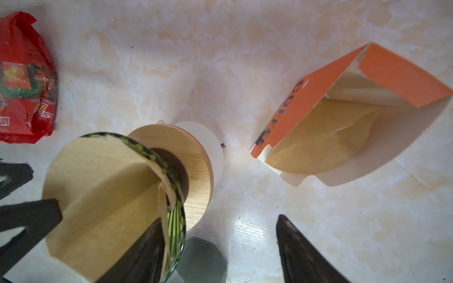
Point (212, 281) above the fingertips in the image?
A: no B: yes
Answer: A
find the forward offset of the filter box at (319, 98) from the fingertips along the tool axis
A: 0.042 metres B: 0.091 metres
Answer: A
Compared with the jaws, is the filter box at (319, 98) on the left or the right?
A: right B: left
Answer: A
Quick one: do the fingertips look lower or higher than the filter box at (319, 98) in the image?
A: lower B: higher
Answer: A
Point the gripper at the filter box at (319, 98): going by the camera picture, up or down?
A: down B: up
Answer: B
